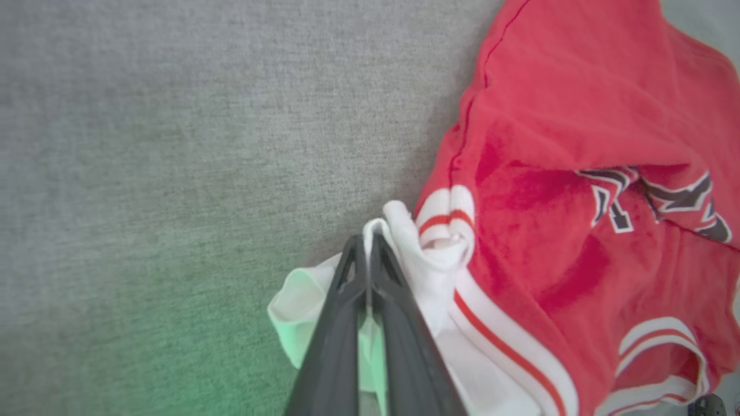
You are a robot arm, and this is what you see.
<question>Q: distance between point 287,102 and point 317,47? I need it in inches.</question>
<answer>1.1</answer>
<question>Depth reading at point 317,47? I need it in inches.</question>
<answer>4.5</answer>
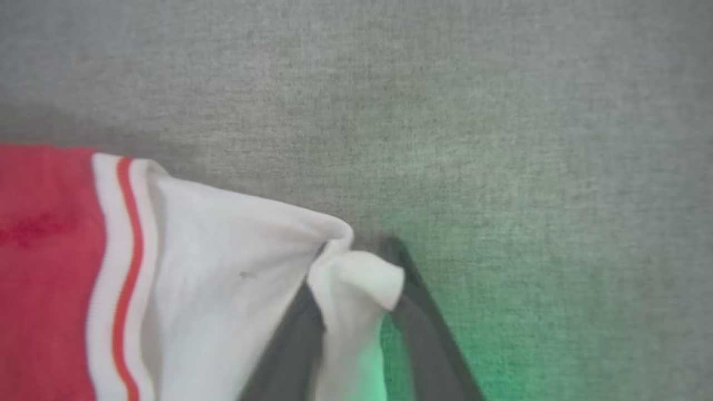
<question>Q: distance between point 281,191 and point 175,47? I need it in inches.</question>
<answer>2.9</answer>
<question>Depth reading at point 563,157? I need it in inches.</question>
<answer>3.6</answer>
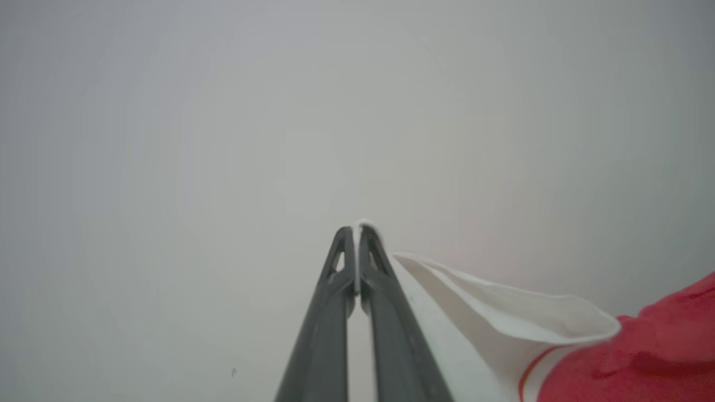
<question>Q: distance between point 287,231 and point 271,285? I need it in inches.</question>
<answer>2.0</answer>
<question>Depth reading at point 108,344? I need it in inches.</question>
<answer>9.4</answer>
